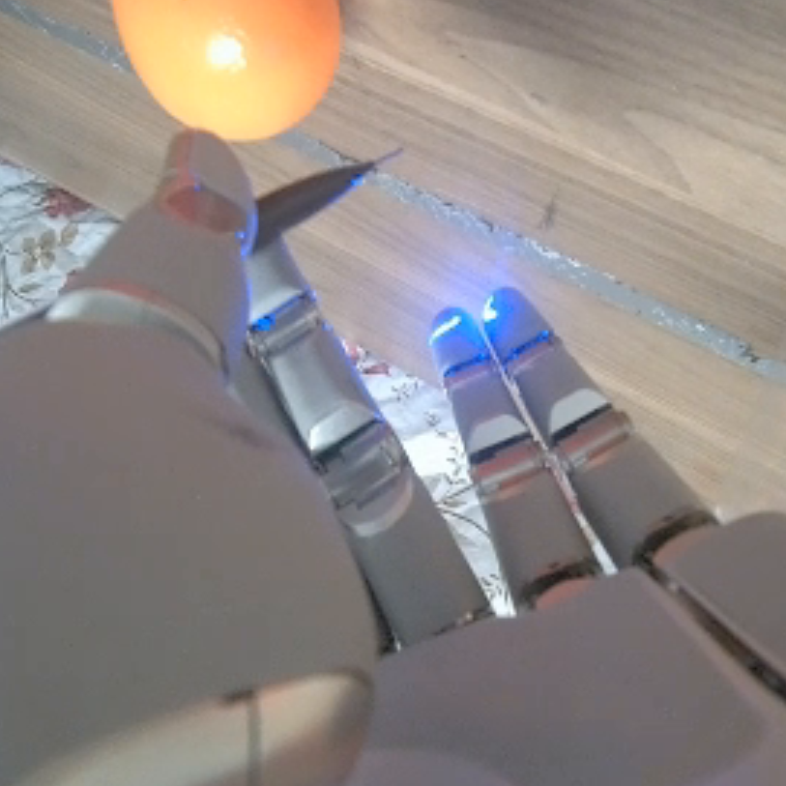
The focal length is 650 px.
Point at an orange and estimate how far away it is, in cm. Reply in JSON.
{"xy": [227, 4], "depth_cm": 19.8}
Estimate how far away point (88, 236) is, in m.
0.647
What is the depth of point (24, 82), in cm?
46.7
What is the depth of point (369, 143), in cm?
32.0
